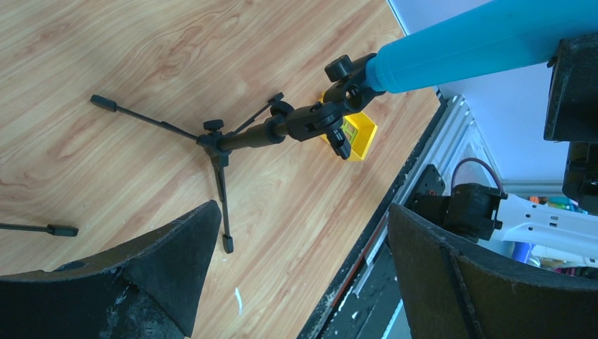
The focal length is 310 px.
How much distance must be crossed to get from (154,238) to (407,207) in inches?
20.71

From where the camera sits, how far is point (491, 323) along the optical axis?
0.068m

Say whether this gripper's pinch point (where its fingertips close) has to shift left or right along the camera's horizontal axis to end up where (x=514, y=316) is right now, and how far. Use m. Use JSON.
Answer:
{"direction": "right", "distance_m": 0.043}

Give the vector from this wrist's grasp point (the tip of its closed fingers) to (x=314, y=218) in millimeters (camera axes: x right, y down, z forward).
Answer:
(17, 50, 301)

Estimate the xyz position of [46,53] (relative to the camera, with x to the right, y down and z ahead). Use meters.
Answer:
(-0.237, -0.109, 0.276)

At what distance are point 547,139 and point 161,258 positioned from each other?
19.5 cm

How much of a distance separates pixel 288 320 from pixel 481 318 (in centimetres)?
39.2

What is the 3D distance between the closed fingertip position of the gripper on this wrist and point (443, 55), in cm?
10.8

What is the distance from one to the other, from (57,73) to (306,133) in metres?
0.255

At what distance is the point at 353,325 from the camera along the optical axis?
483mm

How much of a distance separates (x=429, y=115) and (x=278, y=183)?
385 mm

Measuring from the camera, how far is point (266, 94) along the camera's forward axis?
40.9 centimetres

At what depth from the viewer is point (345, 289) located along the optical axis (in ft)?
1.583

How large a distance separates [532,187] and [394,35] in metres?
0.529

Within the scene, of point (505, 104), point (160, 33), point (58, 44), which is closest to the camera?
point (58, 44)

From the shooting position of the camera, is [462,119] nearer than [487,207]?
No

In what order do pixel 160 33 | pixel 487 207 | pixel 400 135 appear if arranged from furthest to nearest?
pixel 400 135 → pixel 487 207 → pixel 160 33

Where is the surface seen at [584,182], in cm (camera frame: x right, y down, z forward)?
(24.1, 0.9, 26.0)

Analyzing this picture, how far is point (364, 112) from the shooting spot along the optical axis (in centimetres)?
51.7

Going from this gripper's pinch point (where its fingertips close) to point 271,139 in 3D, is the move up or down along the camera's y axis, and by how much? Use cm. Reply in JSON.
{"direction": "up", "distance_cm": 4.3}

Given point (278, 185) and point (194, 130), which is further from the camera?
point (278, 185)

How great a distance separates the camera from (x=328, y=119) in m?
0.185

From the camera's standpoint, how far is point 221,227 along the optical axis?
366 millimetres

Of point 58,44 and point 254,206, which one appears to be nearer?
point 58,44

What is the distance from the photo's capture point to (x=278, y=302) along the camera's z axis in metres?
0.410

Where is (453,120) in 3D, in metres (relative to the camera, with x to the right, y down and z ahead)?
(0.333, -0.116, 0.677)

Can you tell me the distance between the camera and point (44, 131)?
27.4 cm
